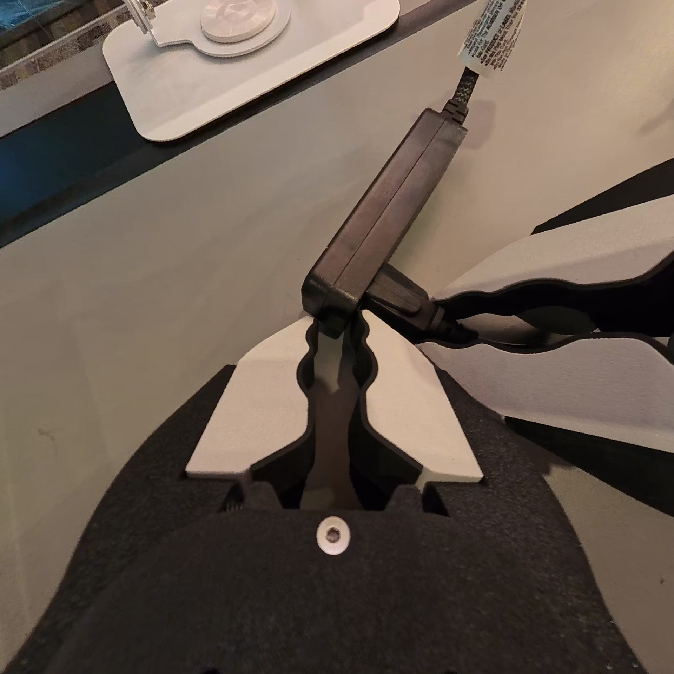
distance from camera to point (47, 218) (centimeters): 20.5
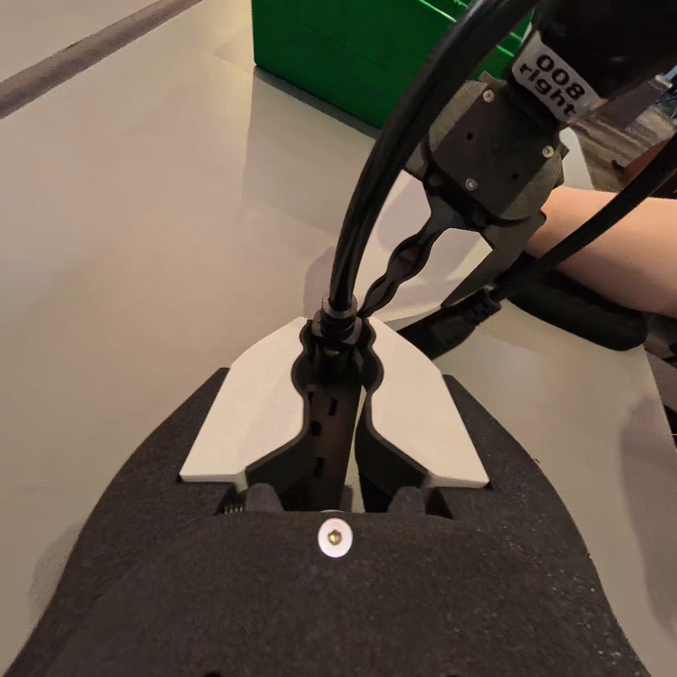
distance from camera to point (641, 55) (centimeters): 8.9
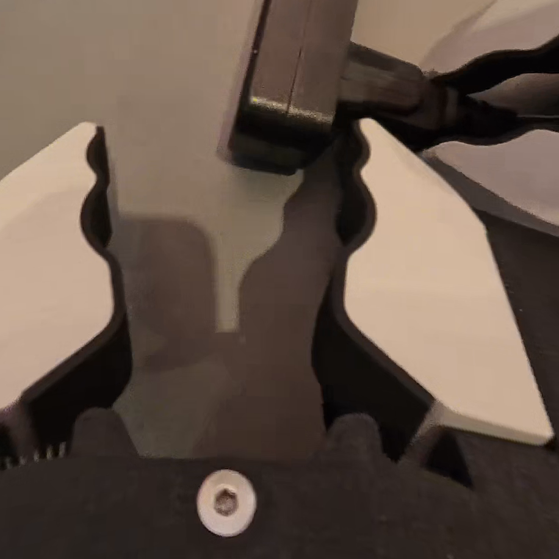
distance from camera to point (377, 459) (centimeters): 6.5
